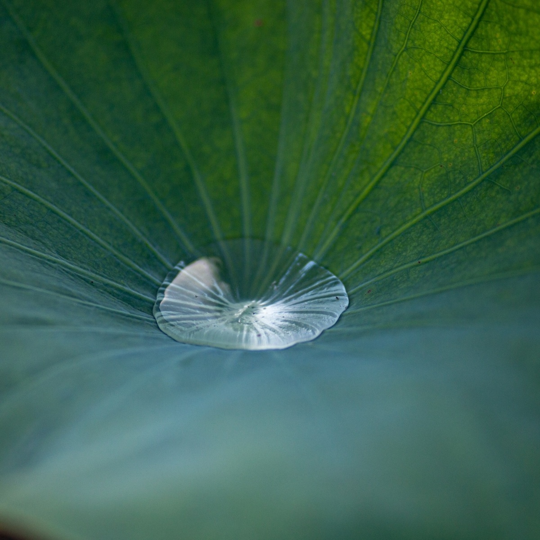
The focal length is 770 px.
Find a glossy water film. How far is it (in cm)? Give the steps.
Pixel: (249, 298)
Edge pixels: (155, 303), (345, 294)
Size in the image = √((345 - 155)² + (303 - 294)²) = 190 px
Real size ≈ 5.9 cm
Depth = focal length × real size / size in the image = 770 × 5.9 / 190 = 23.9 cm
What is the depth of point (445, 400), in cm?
16.4
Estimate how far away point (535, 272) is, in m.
0.18
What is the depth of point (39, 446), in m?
0.18
